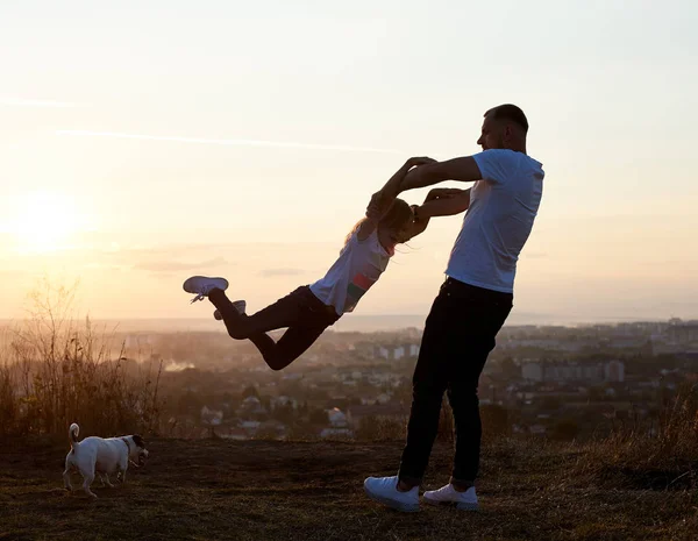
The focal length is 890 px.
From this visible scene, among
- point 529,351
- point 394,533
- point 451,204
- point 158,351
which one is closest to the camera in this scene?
point 394,533

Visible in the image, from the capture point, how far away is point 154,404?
9078 millimetres

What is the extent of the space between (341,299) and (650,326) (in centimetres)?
5078

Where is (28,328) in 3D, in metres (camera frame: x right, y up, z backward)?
(-3.46, -0.63, -9.59)

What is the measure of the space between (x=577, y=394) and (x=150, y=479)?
11.5 metres

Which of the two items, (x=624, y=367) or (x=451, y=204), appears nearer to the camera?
(x=451, y=204)

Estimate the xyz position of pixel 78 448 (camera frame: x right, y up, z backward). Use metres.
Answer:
(-1.73, -1.14, -5.67)

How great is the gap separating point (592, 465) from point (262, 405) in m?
9.65

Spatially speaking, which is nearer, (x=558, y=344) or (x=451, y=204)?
(x=451, y=204)

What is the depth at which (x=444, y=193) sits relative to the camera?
17.7 ft

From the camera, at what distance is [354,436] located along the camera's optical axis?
31.6 feet

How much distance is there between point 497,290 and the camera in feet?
15.5

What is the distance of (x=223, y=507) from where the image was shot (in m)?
5.14

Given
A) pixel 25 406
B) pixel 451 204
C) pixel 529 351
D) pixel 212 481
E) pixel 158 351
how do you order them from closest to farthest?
pixel 451 204
pixel 212 481
pixel 25 406
pixel 158 351
pixel 529 351

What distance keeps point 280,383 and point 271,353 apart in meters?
16.2

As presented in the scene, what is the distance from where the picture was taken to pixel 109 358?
9.23m

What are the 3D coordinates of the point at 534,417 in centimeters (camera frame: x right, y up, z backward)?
(271, -214, -1299)

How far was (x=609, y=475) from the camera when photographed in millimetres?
5984

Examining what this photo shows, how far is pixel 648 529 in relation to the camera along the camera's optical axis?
14.4 feet

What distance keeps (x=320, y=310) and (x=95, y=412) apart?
3732mm

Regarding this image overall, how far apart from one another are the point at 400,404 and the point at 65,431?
4.85 meters

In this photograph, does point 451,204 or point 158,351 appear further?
point 158,351

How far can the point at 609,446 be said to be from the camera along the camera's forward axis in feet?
21.9
